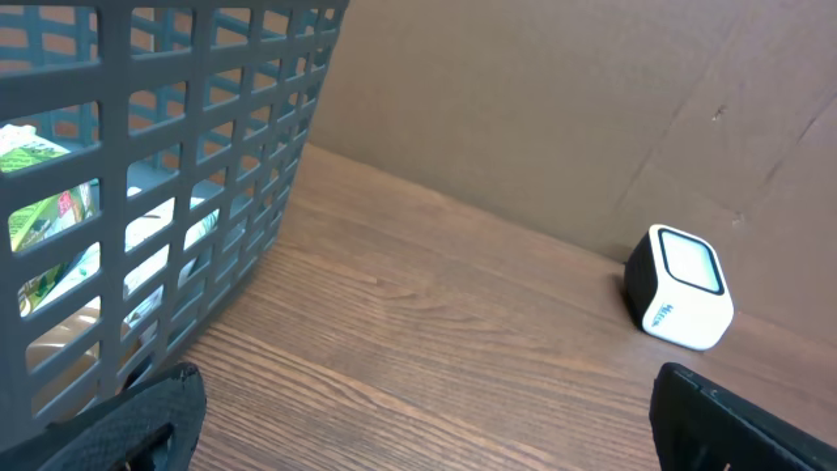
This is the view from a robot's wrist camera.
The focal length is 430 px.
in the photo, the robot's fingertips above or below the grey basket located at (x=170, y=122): Below
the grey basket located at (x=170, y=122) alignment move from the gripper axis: Left: 8 centimeters, up: 4 centimeters
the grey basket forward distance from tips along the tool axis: 7 centimeters
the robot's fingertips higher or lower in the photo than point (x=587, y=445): Higher
